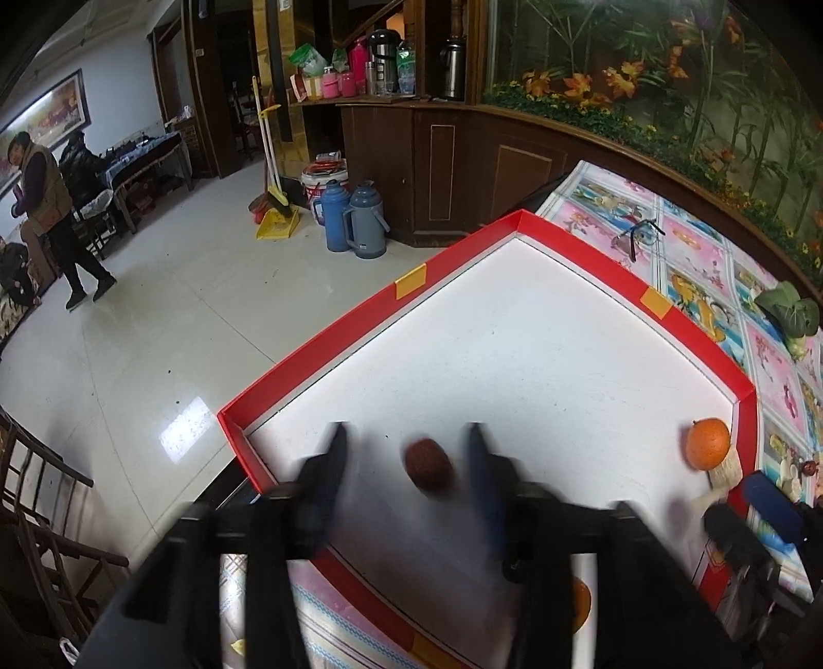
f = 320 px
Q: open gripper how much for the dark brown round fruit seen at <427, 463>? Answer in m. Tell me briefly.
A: Best guess: 0.019 m.
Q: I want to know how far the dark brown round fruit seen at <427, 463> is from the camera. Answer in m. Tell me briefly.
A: The dark brown round fruit seen at <427, 463> sits about 0.131 m away.
